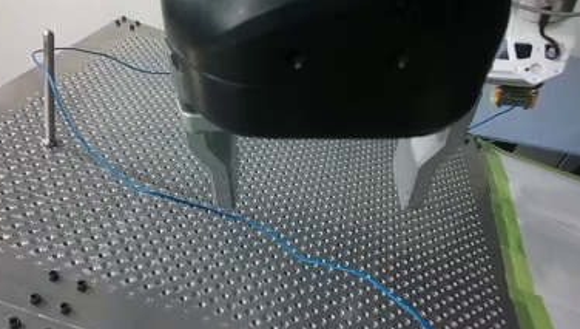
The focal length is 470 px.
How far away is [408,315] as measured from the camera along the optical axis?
0.56m

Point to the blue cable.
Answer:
(261, 229)

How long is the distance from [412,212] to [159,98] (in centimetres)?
45.7

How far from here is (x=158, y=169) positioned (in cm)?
64.6

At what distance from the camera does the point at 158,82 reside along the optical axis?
0.84 metres

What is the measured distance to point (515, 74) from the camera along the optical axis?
61.5 centimetres

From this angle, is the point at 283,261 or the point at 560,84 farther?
the point at 560,84

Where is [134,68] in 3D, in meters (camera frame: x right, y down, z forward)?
(-0.280, -0.173, 0.849)

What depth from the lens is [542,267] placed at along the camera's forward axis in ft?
2.35

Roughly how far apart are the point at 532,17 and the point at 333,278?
1.347ft

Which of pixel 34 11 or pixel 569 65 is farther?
pixel 34 11

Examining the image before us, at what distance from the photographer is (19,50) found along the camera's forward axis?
5.390ft

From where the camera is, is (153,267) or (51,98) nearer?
(153,267)

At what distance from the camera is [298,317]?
0.51 metres

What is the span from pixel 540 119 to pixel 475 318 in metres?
0.68

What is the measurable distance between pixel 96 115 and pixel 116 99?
59 mm

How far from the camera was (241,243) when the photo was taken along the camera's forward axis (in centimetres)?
57.8

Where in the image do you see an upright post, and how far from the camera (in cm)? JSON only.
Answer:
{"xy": [48, 90], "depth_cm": 57.7}

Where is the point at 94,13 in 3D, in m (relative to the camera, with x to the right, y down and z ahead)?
(-0.624, -0.484, 1.509)
